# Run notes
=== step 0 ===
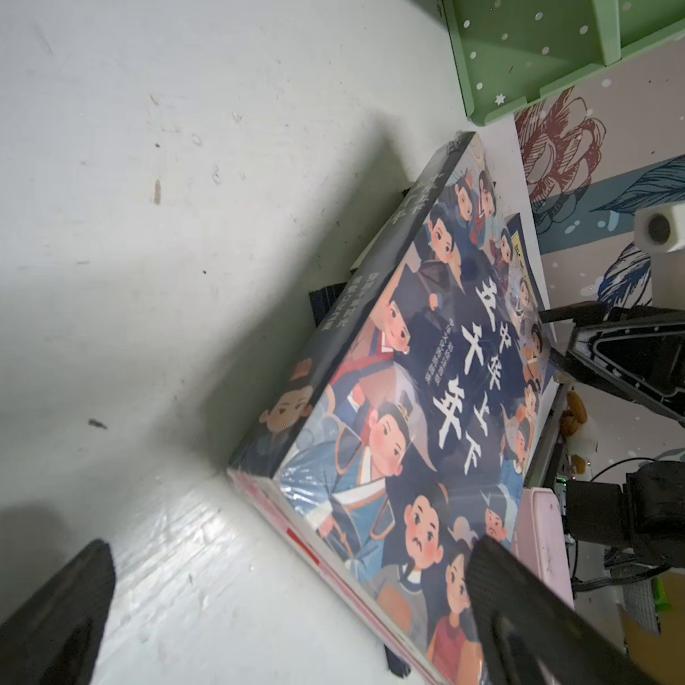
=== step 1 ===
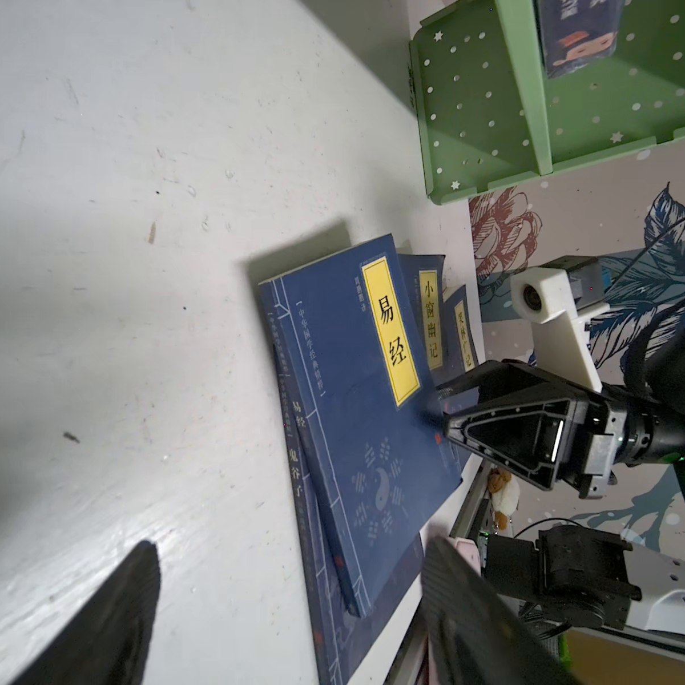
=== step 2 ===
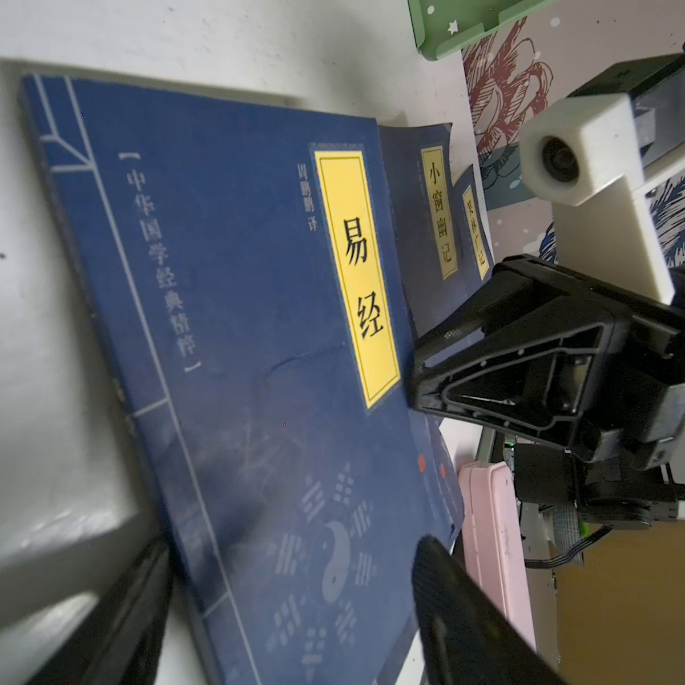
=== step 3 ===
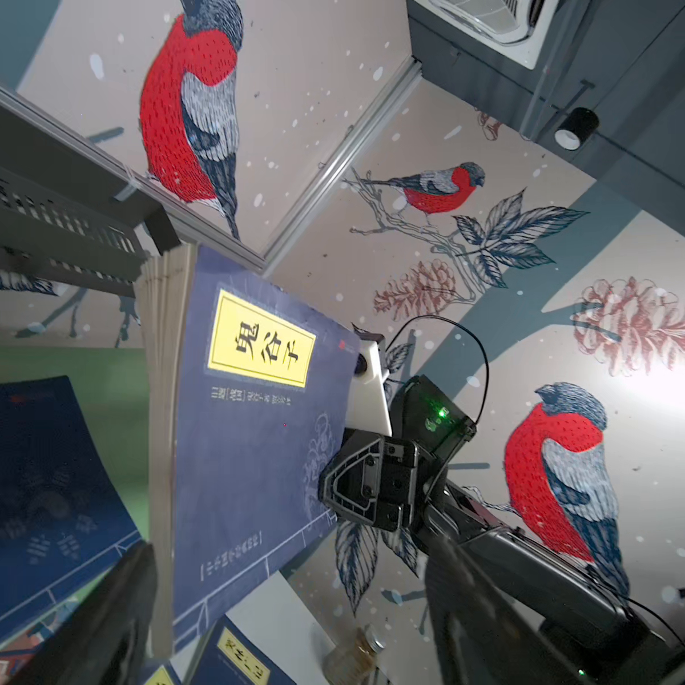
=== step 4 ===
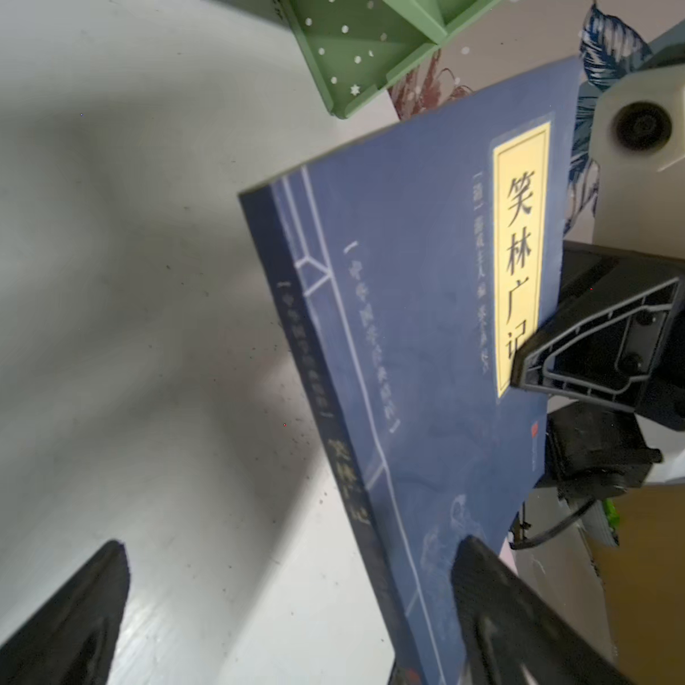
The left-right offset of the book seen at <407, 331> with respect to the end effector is 3.1 cm to the right.
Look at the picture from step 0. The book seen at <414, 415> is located 9.2 cm from the end effector's fingertips.
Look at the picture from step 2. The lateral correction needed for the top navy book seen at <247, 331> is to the left.
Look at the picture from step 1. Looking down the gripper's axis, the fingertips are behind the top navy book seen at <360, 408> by 12.4 cm.
